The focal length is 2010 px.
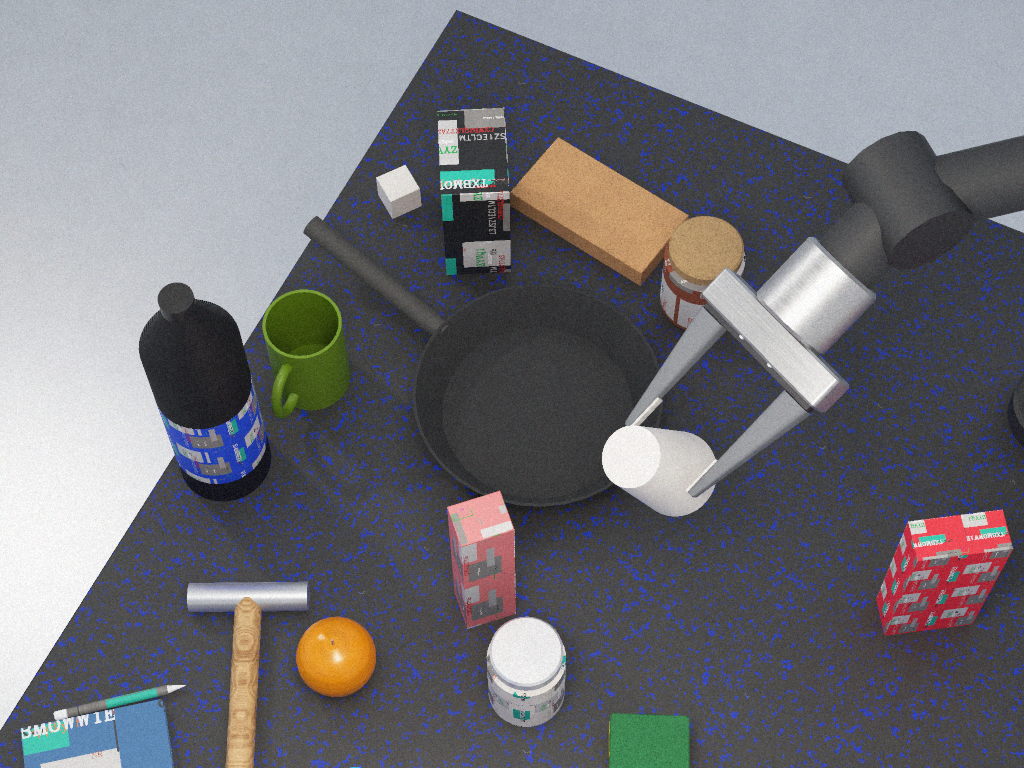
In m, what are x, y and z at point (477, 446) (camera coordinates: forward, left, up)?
(1.940, 0.033, -0.060)

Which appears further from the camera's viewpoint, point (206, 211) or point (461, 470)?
point (206, 211)

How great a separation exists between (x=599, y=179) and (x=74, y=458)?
3.195 ft

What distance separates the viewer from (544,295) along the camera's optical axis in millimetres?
1980

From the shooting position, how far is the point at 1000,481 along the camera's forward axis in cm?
192.3

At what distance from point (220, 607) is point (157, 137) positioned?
124.2cm

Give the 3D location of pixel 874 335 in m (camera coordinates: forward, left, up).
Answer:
(1.998, -0.360, 0.048)

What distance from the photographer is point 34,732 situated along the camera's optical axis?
180.1cm

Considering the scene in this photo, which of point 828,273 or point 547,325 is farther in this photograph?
point 547,325

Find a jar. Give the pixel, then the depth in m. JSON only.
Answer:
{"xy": [526, 671], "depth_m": 1.722}

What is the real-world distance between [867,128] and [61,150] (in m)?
1.17

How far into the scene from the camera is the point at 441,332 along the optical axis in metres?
1.96

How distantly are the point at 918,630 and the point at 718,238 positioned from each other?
16.30 inches

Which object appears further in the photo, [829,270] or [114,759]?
[114,759]

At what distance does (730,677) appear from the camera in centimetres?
183.3

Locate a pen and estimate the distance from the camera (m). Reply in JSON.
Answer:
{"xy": [115, 701], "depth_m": 1.818}

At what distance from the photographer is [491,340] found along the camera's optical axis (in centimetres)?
199.4

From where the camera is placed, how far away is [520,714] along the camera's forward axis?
1777 millimetres

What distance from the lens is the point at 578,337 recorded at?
1995 mm
